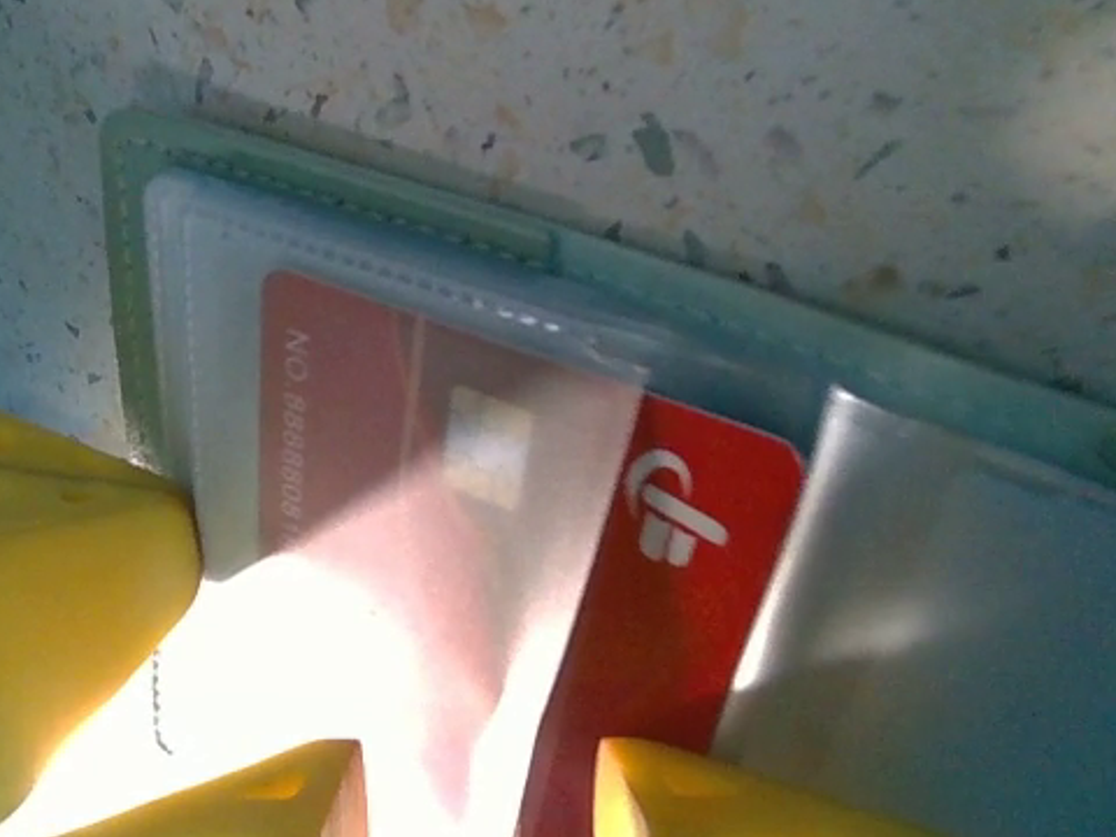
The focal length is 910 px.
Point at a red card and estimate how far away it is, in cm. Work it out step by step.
Location: (675, 601)
Endpoints: (555, 684), (713, 733)
Apparent size = √((713 − 555)² + (733 − 684)²) = 165 px
True size ≈ 1.6 cm
Depth = focal length × true size ÷ apparent size = 910 × 1.6 ÷ 165 = 8.8 cm
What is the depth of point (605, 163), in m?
0.078
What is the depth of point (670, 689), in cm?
8.4
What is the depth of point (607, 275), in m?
0.081
